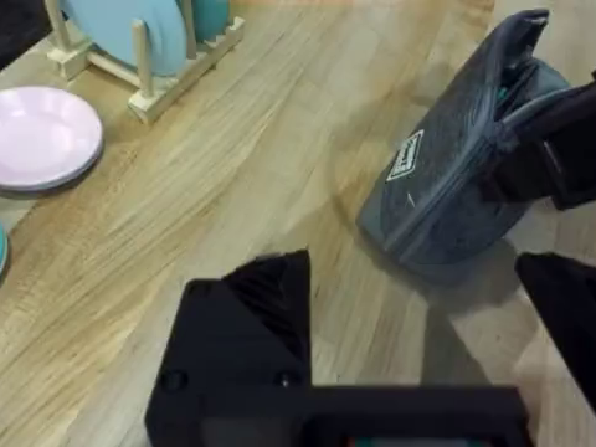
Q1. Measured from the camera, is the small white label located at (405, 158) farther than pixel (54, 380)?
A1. Yes

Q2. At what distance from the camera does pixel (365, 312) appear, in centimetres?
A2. The depth of pixel (365, 312) is 27.1 cm.

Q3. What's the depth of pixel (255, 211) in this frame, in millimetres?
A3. Relative to the camera, pixel (255, 211) sits at a depth of 295 mm.

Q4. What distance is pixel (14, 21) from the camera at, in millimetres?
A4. Seen from the camera, pixel (14, 21) lies at a depth of 1529 mm.

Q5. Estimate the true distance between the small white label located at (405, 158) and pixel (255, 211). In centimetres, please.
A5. The distance of the small white label located at (405, 158) from pixel (255, 211) is about 10.2 cm.

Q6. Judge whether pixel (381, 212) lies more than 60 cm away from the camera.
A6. No

